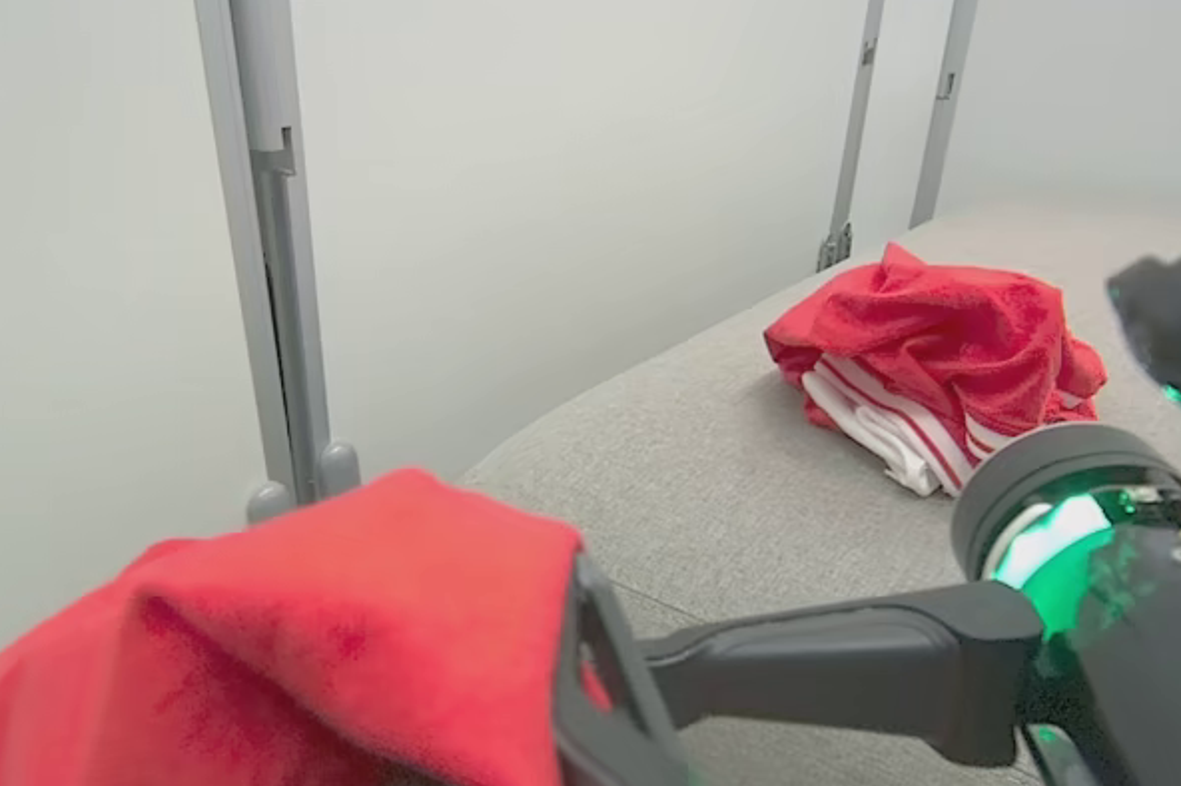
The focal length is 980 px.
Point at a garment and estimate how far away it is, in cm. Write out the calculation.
Location: (928, 352)
Opposite edges: (819, 424), (1060, 295)
Size in the image = √((1060 − 819)² + (424 − 295)²) = 273 px
Physical size ≈ 14.5 cm
Depth = focal length × physical size ÷ size in the image = 980 × 14.5 ÷ 273 = 52.1 cm
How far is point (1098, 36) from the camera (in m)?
1.233
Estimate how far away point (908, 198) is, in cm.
151.2
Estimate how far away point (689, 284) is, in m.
1.262
